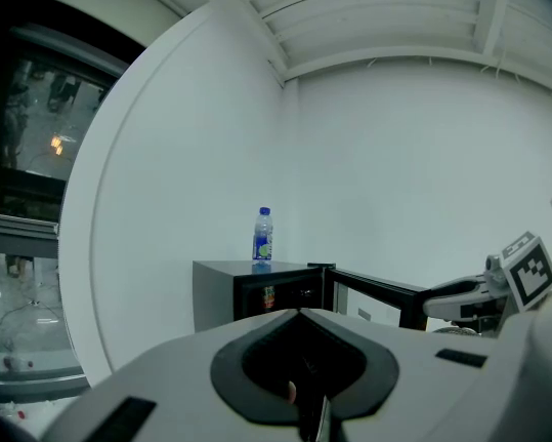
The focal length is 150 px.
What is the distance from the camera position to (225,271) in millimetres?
357

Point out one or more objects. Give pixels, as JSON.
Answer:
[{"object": "door", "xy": [384, 296]}]

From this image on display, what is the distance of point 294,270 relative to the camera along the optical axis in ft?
1.439

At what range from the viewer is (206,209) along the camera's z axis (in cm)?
63.6

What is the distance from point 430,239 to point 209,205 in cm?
111.9

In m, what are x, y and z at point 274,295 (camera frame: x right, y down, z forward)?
(-0.008, 0.297, 0.576)

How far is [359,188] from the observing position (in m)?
0.841

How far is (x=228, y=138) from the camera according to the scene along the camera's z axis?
0.750 metres

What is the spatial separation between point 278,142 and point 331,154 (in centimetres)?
43.6

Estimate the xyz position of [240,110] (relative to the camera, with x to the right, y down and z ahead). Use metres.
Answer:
(-0.224, -0.658, 0.816)

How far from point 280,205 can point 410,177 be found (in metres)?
0.835

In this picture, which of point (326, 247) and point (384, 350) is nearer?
point (384, 350)

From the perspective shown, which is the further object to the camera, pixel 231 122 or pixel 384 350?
pixel 231 122

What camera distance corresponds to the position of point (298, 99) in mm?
1210

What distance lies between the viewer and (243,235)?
2.629 feet

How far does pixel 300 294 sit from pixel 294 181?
30.38 inches

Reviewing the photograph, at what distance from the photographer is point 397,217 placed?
0.703 metres

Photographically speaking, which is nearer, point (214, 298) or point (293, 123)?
point (214, 298)
